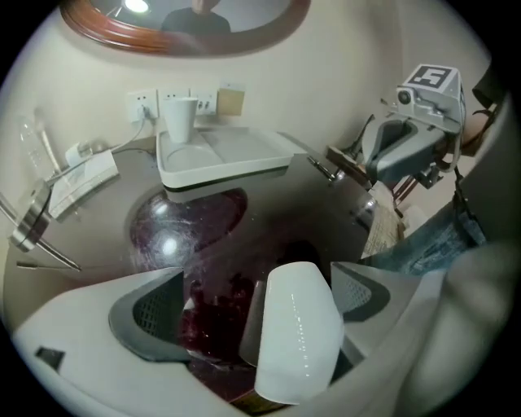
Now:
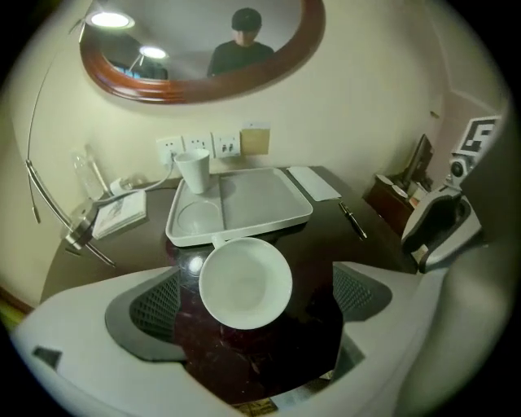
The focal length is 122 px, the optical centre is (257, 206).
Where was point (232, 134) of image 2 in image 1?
[209, 92]
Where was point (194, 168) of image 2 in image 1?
[185, 110]
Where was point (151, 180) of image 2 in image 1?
[112, 144]
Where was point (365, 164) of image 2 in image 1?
[321, 136]
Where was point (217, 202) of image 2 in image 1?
[206, 146]
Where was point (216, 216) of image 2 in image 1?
[210, 155]
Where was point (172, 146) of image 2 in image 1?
[144, 100]
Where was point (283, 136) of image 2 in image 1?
[255, 100]
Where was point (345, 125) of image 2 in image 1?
[307, 98]
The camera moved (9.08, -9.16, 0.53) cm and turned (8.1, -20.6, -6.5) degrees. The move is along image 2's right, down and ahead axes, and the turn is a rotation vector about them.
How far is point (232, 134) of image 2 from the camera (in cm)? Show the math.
Same point in image 1: (209, 92)
Lens distortion: too large to triangulate
Depth ≈ 36.7 cm
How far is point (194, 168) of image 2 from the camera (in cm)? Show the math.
Same point in image 1: (185, 110)
Lens distortion: too large to triangulate
Depth ≈ 24.5 cm
